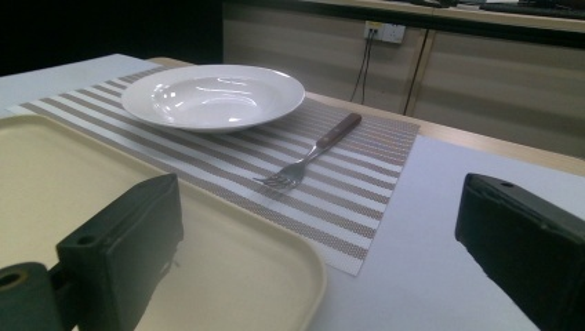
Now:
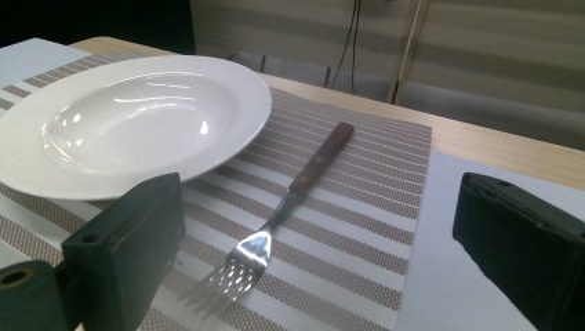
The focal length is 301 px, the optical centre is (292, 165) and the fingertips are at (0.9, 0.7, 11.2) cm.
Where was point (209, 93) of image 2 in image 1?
[259, 89]
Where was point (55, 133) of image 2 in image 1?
[160, 100]
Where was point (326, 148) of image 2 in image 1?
[342, 124]
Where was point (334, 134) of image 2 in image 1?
[348, 118]
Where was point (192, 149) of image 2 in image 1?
[247, 119]
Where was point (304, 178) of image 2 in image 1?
[327, 138]
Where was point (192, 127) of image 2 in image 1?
[247, 108]
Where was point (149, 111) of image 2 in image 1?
[219, 97]
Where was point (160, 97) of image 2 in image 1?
[226, 89]
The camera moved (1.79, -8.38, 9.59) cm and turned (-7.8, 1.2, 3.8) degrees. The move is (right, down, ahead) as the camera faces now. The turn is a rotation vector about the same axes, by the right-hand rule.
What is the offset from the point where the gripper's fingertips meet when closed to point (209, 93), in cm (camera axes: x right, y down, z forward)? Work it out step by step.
Same point in image 1: (259, 89)
Lens distortion: small
With the camera's turn undone = (259, 89) rotated by (7.8, -1.2, -3.8) degrees = (244, 46)
Shift in y = 46 - 93 = -47 px
Pixels from centre = 46 - 165 = -119 px
Depth = (focal length * move down - pixels from centre * move ahead) / shift = (301 * (-8.38) - (-119) * 9.59) / (-47) = (-2522.38 - (-1141.21)) / (-47) = -1381.17 / (-47) = 29.4 cm
Right of the camera = (x - centre x) * depth / focal length = (209 - 292) * 29.4 / 301 = -8.1 cm
Down from the camera = (y - centre y) * depth / focal length = (93 - 165) * 29.4 / 301 = -7.0 cm
From the fingertips = (right, down, depth) - fingertips = (-8.1, -7.0, 29.4) - (0.9, 0.7, 11.2) = (-9.0, -7.7, 18.2) cm
Between the fingers? no
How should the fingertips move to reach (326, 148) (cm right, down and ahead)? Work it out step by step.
Same point in image 1: (342, 124)
Lens distortion: small
With the camera's turn undone = (342, 124) rotated by (7.8, -1.2, -3.8) degrees = (333, 78)
Shift in y = 78 - 148 = -70 px
Pixels from centre = 78 - 165 = -87 px
Depth = (focal length * move down - pixels from centre * move ahead) / shift = (301 * (-8.38) - (-87) * 9.59) / (-70) = (-2522.38 - (-834.33)) / (-70) = -1688.05 / (-70) = 24.1 cm
Right of the camera = (x - centre x) * depth / focal length = (326 - 292) * 24.1 / 301 = 2.7 cm
Down from the camera = (y - centre y) * depth / focal length = (148 - 165) * 24.1 / 301 = -1.4 cm
From the fingertips = (right, down, depth) - fingertips = (2.7, -1.4, 24.1) - (0.9, 0.7, 11.2) = (1.8, -2.1, 12.9) cm
Between the fingers? no
